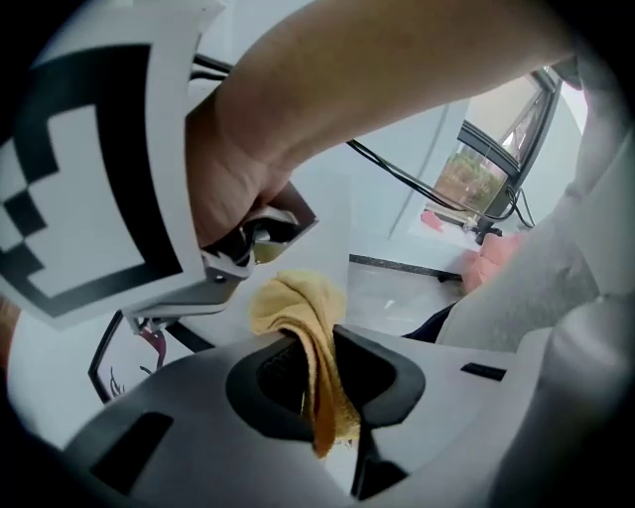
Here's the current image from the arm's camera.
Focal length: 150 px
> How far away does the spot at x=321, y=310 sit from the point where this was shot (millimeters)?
Its depth is about 95 mm.
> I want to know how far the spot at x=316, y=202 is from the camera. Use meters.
Somewhere near 0.285 m.
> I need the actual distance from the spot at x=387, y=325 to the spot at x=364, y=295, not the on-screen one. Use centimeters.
Roughly 27.7 cm.
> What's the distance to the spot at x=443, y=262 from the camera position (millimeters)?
It's 1063 mm away.
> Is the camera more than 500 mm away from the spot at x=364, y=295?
yes
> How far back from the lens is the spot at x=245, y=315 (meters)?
About 0.134 m from the camera.
